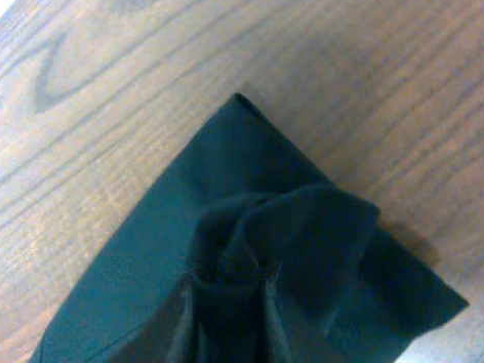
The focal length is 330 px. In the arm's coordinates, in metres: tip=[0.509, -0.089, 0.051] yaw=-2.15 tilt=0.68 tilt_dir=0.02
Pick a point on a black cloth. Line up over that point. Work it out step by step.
Black cloth: pixel (330, 292)
Spot straight below the gripper: (230, 299)
Gap right in the picture: about 0.022 m
Gap up in the picture: about -0.004 m
Picture right, in the arm's axes = (cos(yaw), sin(yaw)) = (cos(-2.15), sin(-2.15)) = (-0.547, -0.837)
Picture up, in the arm's axes = (-sin(yaw), cos(yaw)) = (0.837, -0.547)
Move = gap right * picture right + gap up * picture up = 0.022 * (-0.547, -0.837) + (-0.004) * (0.837, -0.547) = (-0.015, -0.016) m
New position = tip + move = (0.509, -0.089) + (-0.015, -0.016) = (0.494, -0.105) m
Distance to move = sqrt((-0.015)^2 + (-0.016)^2) = 0.022 m
Already lined up (within 0.02 m)? 0.022 >= 0.02, so no
